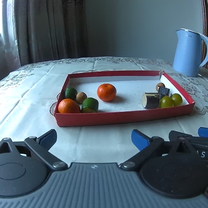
foreground pick, the point at 143,71 vs the heavy brown curtain at 41,29: the point at 143,71
camera range to the point at 75,136: 8 inches
the point at 6,125-the point at 117,201 closer to camera: the point at 117,201
